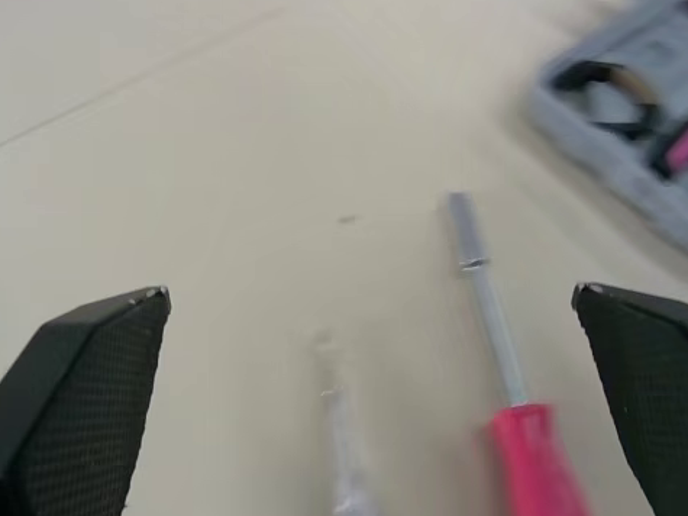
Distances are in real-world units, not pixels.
<question>Please give distance of pixel (445, 480) from pixel (525, 410).</question>
<answer>33 mm</answer>
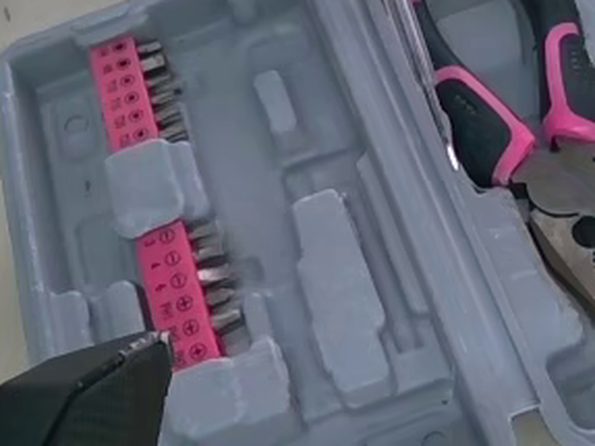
<question>Please give distance of pixel (44, 162) from pixel (457, 351).</question>
<answer>153 mm</answer>
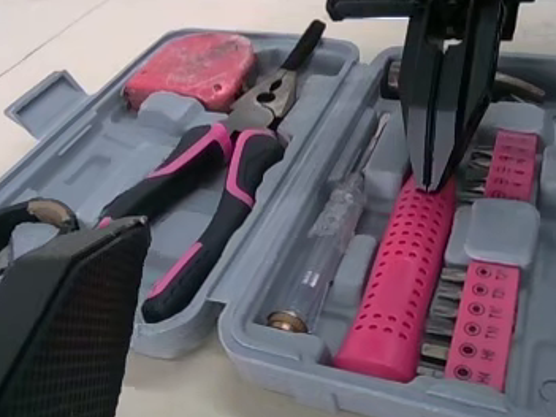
<question>Please give distance of pixel (292, 317) from pixel (239, 151).</question>
<answer>91 mm</answer>
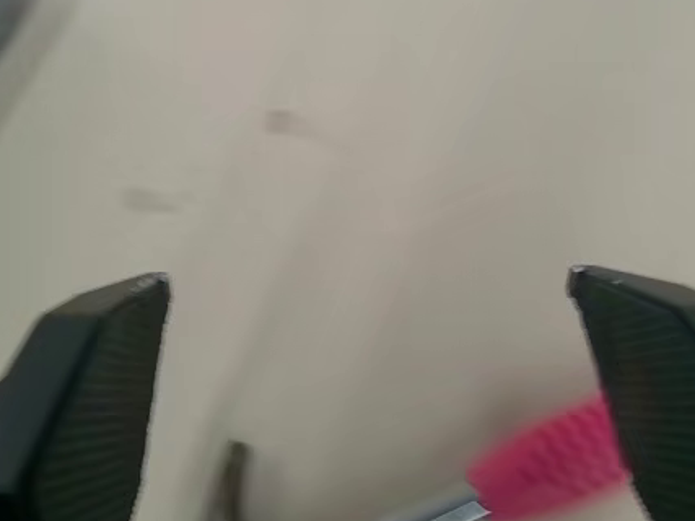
<question>Please give distance of pixel (266, 432) from pixel (673, 345).</question>
<answer>126 mm</answer>
